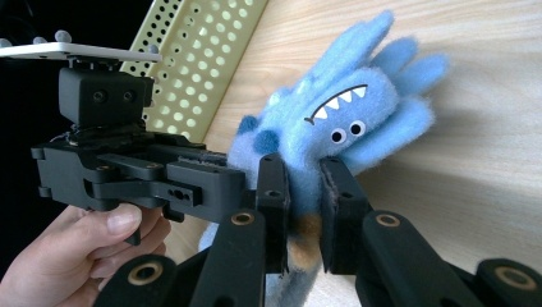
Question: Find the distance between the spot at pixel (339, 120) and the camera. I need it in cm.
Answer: 8.7 cm

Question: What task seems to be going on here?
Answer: Gripping a soft toy

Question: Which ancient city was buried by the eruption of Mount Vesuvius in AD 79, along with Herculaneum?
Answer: Pompeii

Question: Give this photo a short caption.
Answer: Blue toy monster at the gripper

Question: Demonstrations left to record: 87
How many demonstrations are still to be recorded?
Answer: 87 demonstrations

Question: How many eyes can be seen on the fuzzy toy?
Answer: The toy has two visible eyes.

